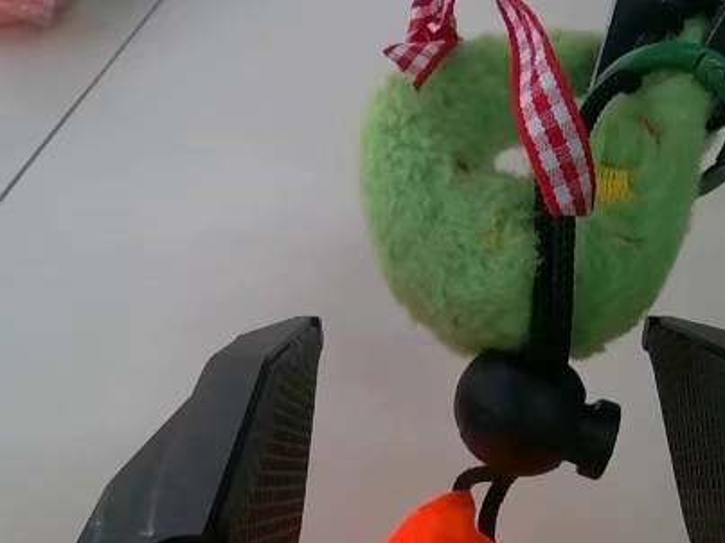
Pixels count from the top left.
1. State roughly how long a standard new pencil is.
A standard new pencil is about 19 centimetres long.
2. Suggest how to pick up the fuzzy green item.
Pinch its soft body gently.
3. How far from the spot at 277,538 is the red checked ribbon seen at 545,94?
roughly 2.4 inches
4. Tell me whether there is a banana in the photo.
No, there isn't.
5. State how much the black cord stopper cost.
Can't tell from a photo.
